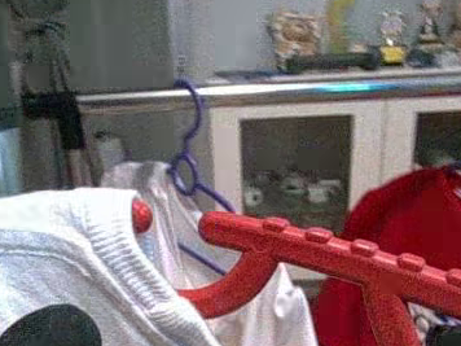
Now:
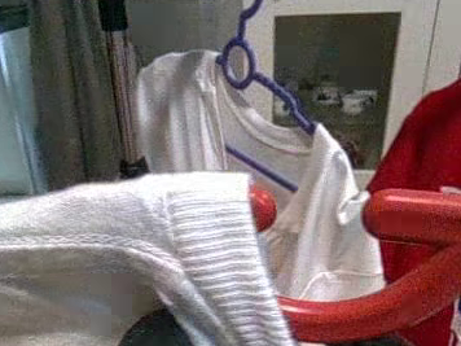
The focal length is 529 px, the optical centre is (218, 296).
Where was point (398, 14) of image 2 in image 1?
[351, 117]
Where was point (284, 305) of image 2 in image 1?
moved
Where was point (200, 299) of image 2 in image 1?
moved
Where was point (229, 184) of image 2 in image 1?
moved
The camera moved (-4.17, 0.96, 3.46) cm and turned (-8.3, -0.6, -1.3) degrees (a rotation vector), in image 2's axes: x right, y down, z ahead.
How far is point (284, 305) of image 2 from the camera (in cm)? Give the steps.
Match in image 1: it moved, so can't triangulate
Estimated depth ≈ 8.4 cm
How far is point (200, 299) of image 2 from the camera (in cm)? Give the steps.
Match in image 1: it moved, so can't triangulate
Estimated depth ≈ 8.0 cm
